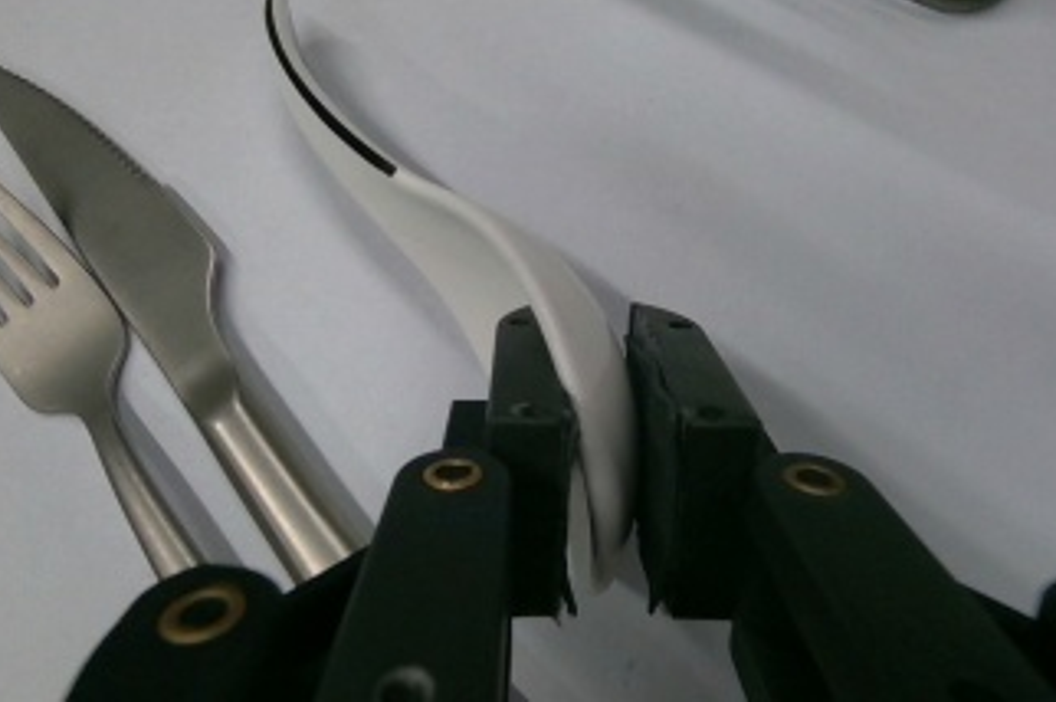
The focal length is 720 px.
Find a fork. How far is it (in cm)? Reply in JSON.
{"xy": [44, 326], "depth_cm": 13.7}
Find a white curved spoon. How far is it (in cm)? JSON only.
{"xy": [493, 270], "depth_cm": 10.6}
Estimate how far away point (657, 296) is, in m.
0.12
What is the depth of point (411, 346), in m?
0.12
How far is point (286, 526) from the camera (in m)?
0.11
